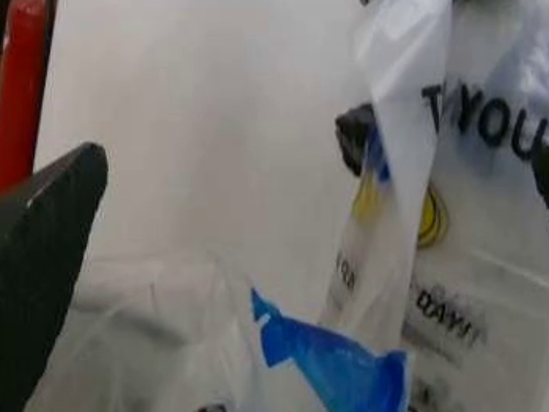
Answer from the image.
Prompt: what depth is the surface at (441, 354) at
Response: Roughly 0.479 m.

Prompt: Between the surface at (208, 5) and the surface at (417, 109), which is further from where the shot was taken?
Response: The surface at (208, 5).

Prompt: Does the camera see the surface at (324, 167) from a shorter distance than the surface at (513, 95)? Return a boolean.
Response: False

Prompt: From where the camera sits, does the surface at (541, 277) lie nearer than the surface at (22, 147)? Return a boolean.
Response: True

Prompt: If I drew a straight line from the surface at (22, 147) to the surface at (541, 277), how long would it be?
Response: Roughly 0.936 m.

